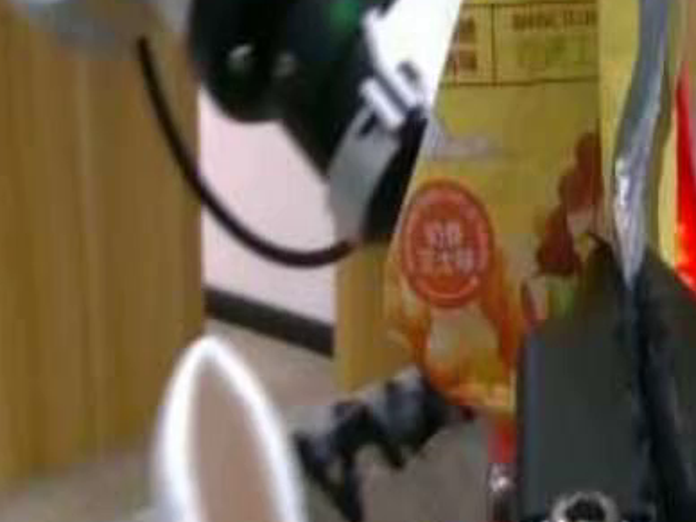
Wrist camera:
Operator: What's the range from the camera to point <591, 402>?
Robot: 10.9 centimetres
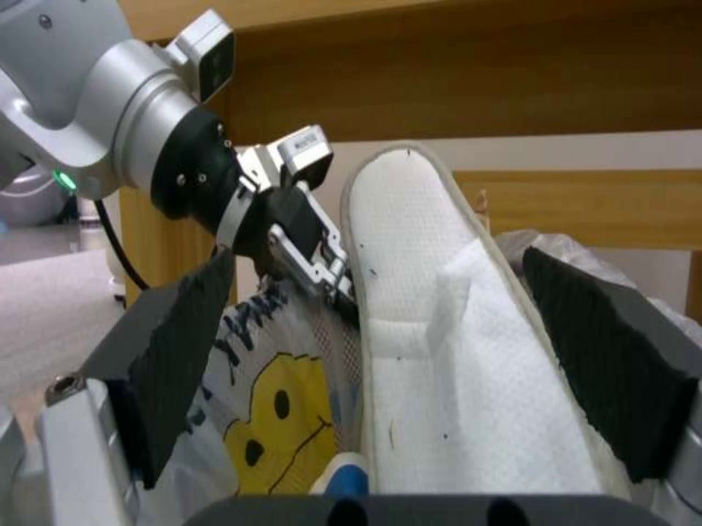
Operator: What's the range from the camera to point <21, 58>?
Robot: 21.9 centimetres
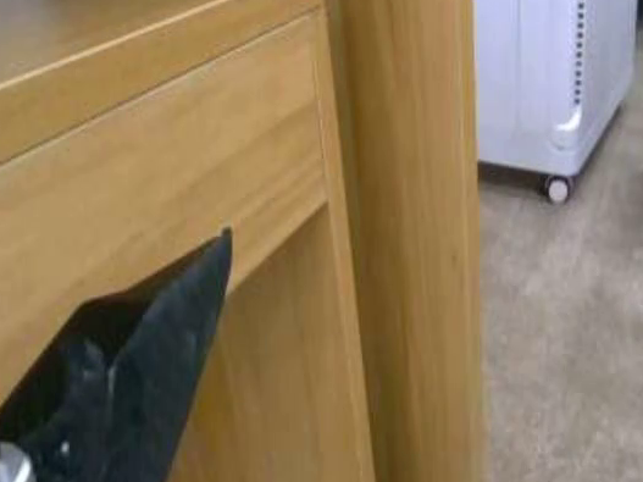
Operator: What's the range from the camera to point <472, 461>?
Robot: 48.9 centimetres
